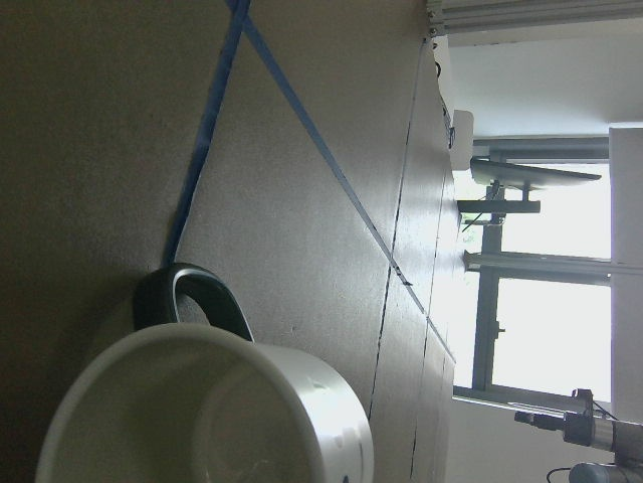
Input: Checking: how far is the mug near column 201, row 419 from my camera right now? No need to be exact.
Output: Looks like 20 centimeters.
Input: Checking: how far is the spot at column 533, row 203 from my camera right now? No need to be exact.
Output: Looks like 139 centimeters.
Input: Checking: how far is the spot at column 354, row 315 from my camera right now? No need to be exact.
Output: Looks like 47 centimeters.
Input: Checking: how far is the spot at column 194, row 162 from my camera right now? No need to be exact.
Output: Looks like 22 centimeters.
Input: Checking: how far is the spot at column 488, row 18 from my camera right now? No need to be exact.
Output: Looks like 66 centimeters.
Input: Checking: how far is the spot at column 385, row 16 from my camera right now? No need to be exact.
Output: Looks like 50 centimeters.
